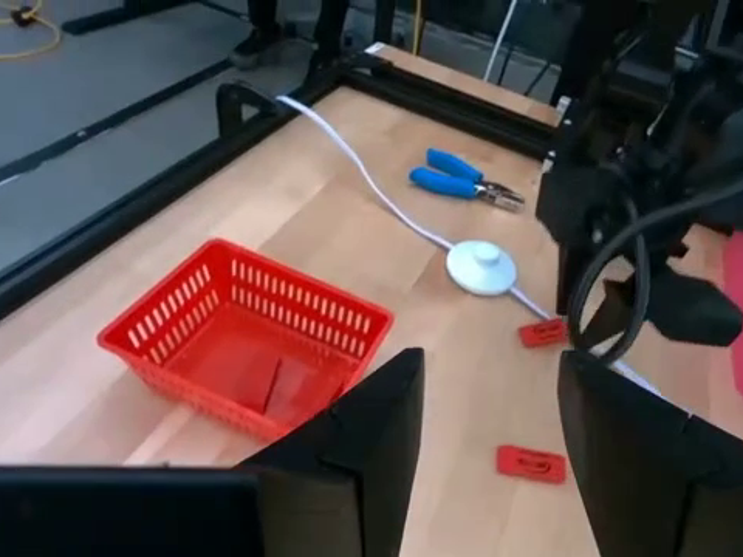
How far off is the small white disc from whoever took this picture? No need to be exact.
Answer: 490 mm
Before I do anything, I need to know how wide the small white disc is. No need to be exact.
Answer: 68 mm
